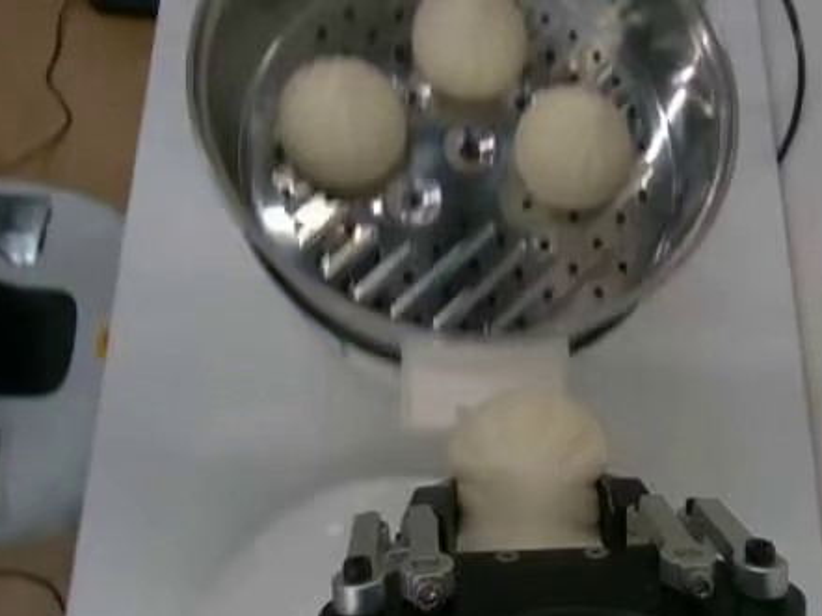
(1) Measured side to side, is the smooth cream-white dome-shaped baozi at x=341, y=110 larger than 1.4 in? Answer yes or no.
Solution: yes
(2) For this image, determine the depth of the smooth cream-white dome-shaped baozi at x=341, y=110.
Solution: 13.5 in
